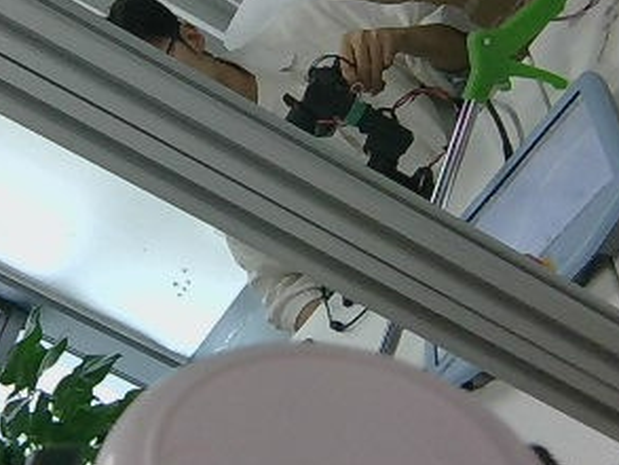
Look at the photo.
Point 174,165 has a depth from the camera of 49 centimetres.
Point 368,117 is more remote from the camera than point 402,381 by 114 centimetres.
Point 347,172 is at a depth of 50 centimetres.
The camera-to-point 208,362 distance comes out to 14 centimetres.
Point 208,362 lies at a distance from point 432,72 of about 131 centimetres.
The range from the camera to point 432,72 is 141 centimetres.
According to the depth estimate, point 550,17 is 108 centimetres from the camera.
